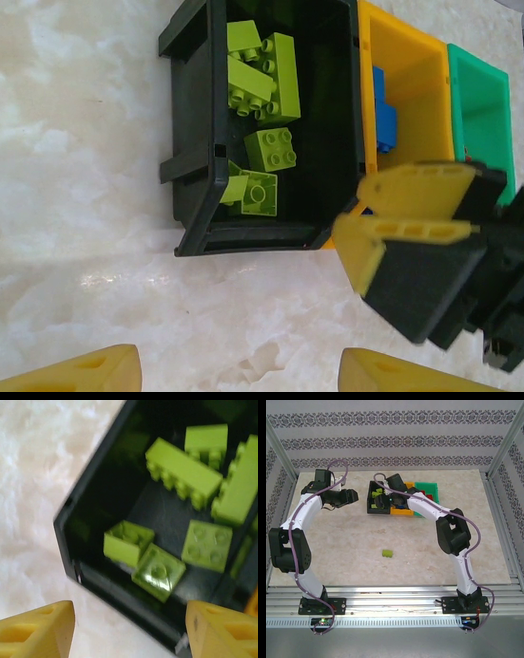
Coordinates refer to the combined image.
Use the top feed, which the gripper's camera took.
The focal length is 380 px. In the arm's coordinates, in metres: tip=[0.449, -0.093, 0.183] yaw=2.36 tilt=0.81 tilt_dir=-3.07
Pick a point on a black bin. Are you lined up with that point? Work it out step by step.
Black bin: pixel (244, 236)
Where the gripper would land if lowered straight down: (87, 309)
Gap right in the image: about 0.086 m
Gap up in the image: about 0.048 m
Image right, in the arm's axes = (cos(yaw), sin(yaw)) = (cos(2.36), sin(2.36)) = (-0.710, 0.704)
Image up, in the arm's axes = (-sin(yaw), cos(yaw)) = (-0.704, -0.710)
Move = gap right * image right + gap up * image up = 0.086 * (-0.710, 0.704) + 0.048 * (-0.704, -0.710) = (-0.095, 0.026) m
Target = tip + move = (0.449, -0.093) + (-0.095, 0.026) = (0.354, -0.067) m
Distance to move = sqrt((-0.095)^2 + 0.026^2) = 0.098 m
Lined up (within 0.02 m)? 0.098 >= 0.02, so no
